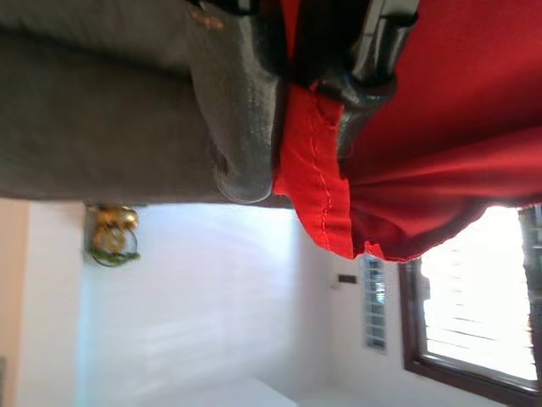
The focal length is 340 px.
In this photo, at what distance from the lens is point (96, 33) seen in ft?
1.591

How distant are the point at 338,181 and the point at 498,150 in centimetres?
6.7

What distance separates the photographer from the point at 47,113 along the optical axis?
0.459 meters

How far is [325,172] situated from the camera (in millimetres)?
64

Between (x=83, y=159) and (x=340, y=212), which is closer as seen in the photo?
(x=340, y=212)

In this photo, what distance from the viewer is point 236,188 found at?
0.083 metres

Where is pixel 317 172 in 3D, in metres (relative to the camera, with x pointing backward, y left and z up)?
(-0.065, -0.008, 0.006)

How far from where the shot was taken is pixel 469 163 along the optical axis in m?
0.103

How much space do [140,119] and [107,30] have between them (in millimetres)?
135

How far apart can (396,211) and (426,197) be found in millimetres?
11

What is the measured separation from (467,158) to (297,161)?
0.218ft

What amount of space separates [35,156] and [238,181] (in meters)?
0.506

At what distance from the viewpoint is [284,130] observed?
0.206 feet

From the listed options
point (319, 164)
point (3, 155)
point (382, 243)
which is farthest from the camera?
point (3, 155)

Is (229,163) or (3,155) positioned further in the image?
(3,155)

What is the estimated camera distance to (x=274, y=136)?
0.210 feet

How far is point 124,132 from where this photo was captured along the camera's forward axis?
505 mm

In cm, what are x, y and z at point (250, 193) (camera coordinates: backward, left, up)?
(-8.4, 0.6, 0.2)

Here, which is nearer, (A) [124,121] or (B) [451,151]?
(B) [451,151]

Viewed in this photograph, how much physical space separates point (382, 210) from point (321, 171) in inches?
1.81

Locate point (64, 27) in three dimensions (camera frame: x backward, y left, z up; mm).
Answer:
(-467, 294, 245)

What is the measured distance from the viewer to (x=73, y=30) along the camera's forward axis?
1.550ft

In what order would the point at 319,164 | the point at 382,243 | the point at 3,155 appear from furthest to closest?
the point at 3,155, the point at 382,243, the point at 319,164
